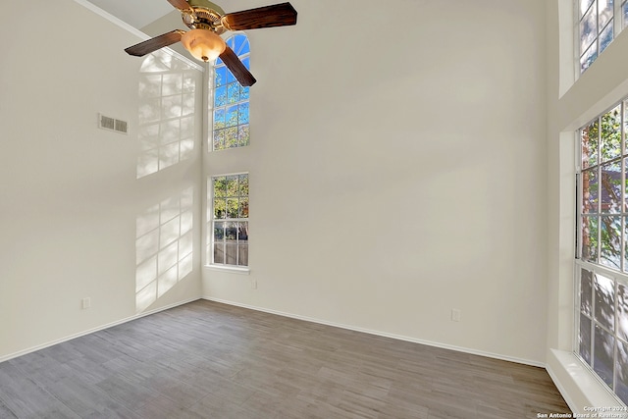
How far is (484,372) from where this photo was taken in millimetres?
2350

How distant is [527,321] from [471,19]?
3.05 metres

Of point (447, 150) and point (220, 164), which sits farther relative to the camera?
point (220, 164)

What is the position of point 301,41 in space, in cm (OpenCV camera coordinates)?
(-17, -232, 365)

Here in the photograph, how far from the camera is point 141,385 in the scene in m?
2.15

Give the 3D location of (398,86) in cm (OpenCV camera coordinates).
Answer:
(98, -141, 304)

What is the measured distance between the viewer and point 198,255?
445cm

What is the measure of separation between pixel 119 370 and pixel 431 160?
364 centimetres

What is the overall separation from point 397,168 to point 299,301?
2158 mm

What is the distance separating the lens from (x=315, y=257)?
3490 mm

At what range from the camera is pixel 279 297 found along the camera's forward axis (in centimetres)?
374

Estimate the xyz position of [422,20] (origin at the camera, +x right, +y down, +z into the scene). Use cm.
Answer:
(121, -211, 294)

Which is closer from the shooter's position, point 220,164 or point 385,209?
point 385,209

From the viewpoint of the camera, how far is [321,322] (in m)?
3.43

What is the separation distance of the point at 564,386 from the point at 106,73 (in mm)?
5543

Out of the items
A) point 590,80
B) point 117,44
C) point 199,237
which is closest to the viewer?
point 590,80

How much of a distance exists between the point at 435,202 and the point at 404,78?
1.46 meters

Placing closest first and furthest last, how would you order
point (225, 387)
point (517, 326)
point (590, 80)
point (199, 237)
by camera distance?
1. point (590, 80)
2. point (225, 387)
3. point (517, 326)
4. point (199, 237)

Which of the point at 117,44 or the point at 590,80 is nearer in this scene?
the point at 590,80

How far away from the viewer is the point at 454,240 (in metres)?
2.77

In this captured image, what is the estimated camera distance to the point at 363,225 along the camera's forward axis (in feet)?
10.5

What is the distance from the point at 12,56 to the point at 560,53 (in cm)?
501

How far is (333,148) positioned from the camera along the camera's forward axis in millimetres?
3400
